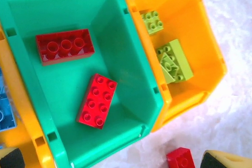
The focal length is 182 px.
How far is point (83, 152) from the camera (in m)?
0.19
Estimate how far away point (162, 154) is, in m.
0.28
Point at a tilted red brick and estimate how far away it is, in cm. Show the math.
Location: (96, 101)
Endpoints: (89, 125), (105, 77)
Apparent size = √((105 − 89)² + (125 − 77)²) = 51 px
True size ≈ 6.3 cm
Distance from the camera = focal length × true size / apparent size = 182 × 6.3 / 51 = 22.5 cm
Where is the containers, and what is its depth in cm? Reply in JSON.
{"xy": [20, 67], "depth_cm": 14.2}
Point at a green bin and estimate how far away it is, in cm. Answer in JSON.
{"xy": [117, 40], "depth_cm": 20.9}
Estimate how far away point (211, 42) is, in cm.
24.2
